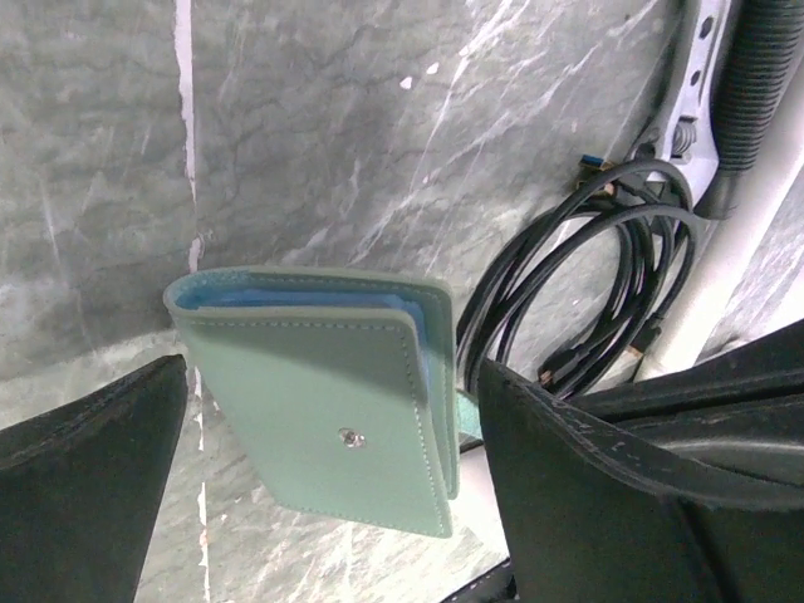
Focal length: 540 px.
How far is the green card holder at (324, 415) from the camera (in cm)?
15.6
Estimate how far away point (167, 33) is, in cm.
12.6
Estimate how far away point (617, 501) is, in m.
0.070
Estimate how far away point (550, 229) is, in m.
0.227
